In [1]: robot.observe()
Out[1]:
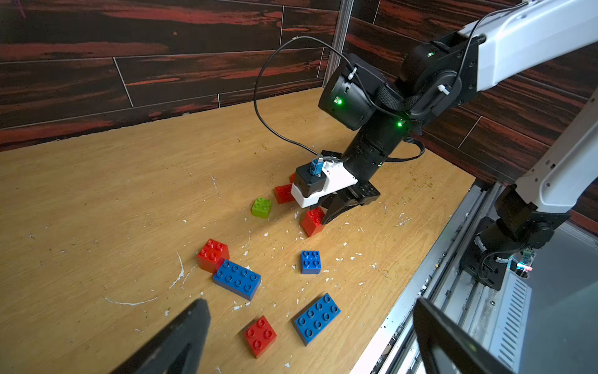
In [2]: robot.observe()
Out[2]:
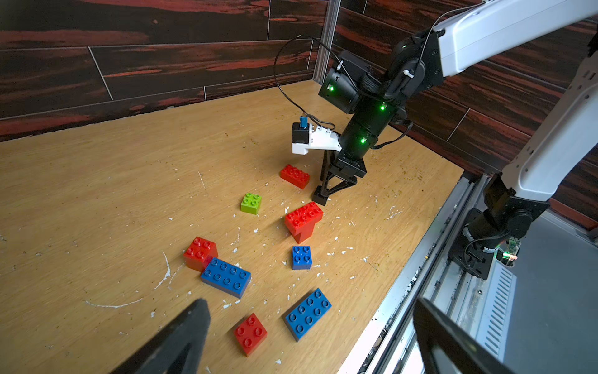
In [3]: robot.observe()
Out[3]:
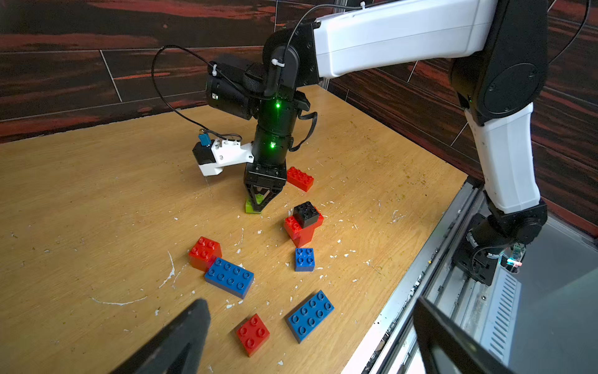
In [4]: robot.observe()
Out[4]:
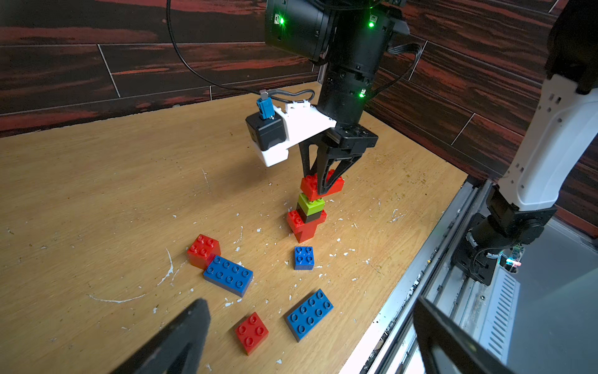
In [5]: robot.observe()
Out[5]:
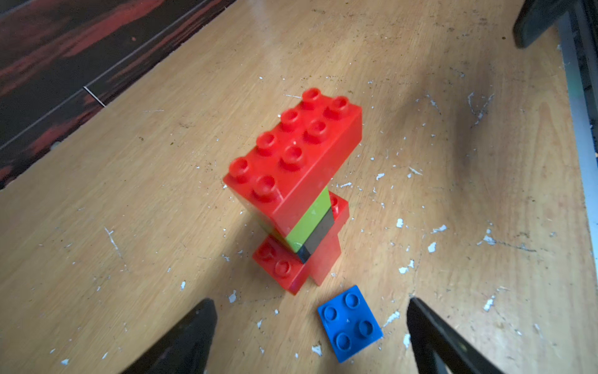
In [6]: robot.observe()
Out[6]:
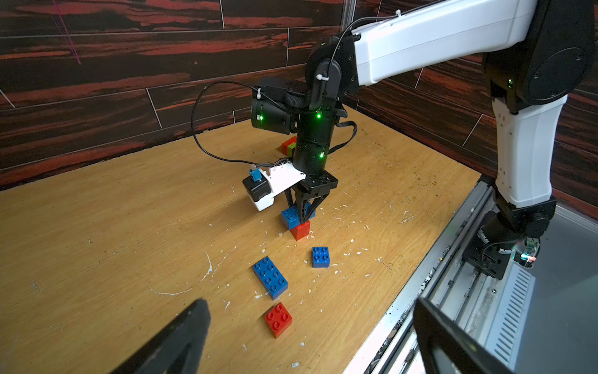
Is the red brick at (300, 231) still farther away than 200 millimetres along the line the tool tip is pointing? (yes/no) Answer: yes
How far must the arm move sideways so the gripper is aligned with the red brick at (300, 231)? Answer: Taken left-right from the claw, the red brick at (300, 231) is located 12 millimetres left.
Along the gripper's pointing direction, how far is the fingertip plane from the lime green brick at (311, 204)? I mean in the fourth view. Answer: Depth-wise, along the approach, the lime green brick at (311, 204) lies in front of the fingers by 213 millimetres.
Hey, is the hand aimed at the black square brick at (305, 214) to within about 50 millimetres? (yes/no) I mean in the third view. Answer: no
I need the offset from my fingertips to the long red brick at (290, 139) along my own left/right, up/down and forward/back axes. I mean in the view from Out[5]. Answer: Expressed in the hand's own frame, the displacement to the long red brick at (290, 139) is 6 millimetres left, 65 millimetres up and 27 millimetres forward.
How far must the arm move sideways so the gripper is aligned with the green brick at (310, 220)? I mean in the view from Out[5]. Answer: Lining my fingers up with the green brick at (310, 220) takes a sideways move of 2 millimetres right.
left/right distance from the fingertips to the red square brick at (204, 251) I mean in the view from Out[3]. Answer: I need to move sideways to line up with the red square brick at (204, 251), and the move is 147 millimetres left.
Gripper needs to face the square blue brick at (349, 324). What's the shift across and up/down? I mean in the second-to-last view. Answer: Depth aside, aligning with the square blue brick at (349, 324) needs a move of 28 millimetres right and 45 millimetres down.
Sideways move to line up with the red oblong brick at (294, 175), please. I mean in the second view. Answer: The side-to-side move that centers the gripper on the red oblong brick at (294, 175) is 24 millimetres left.
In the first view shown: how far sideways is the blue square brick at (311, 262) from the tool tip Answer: Taken left-right from the claw, the blue square brick at (311, 262) is located 9 millimetres right.
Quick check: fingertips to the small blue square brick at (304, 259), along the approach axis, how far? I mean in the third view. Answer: Depth-wise, along the approach, the small blue square brick at (304, 259) lies in front of the fingers by 199 millimetres.
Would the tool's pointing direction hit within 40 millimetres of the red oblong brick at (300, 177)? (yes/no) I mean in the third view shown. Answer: no
